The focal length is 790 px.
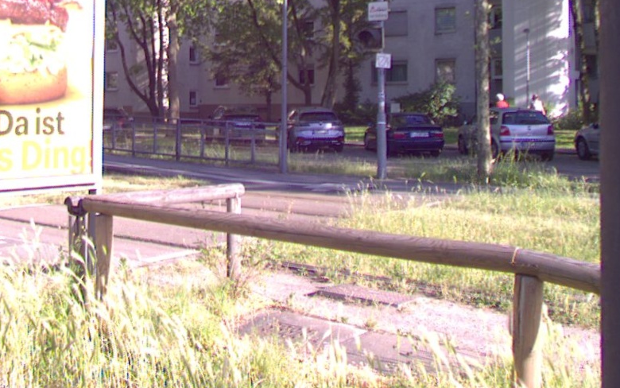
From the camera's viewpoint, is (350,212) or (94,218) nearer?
(94,218)

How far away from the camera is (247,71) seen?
2001 inches

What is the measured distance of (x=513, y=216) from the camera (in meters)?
10.6

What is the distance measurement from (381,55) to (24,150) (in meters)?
42.7

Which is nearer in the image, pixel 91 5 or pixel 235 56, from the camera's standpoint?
pixel 91 5

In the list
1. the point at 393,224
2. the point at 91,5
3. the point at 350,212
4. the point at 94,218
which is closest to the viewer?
the point at 91,5

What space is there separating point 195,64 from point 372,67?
40.6 ft

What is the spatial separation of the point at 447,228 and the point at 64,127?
15.6 feet

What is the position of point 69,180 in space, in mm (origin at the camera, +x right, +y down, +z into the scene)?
(-1703, -75, 5492)

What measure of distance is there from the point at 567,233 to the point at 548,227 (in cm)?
61

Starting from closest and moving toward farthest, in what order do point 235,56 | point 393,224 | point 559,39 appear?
point 393,224
point 559,39
point 235,56

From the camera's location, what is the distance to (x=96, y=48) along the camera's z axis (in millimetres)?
5595

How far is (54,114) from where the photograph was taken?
5.32 meters

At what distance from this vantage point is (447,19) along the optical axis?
45.3 metres

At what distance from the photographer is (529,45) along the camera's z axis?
129ft

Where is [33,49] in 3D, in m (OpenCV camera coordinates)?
(-1.88, -0.94, 5.15)

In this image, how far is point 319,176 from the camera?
15958mm

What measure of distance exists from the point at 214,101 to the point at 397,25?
1313 centimetres

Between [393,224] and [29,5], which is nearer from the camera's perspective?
[29,5]

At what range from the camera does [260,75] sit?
44.9 metres

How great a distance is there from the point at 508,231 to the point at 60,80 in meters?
5.00

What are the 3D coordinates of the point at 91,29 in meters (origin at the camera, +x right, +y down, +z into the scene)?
(-1.59, -1.16, 5.58)

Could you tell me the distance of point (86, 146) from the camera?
5600mm
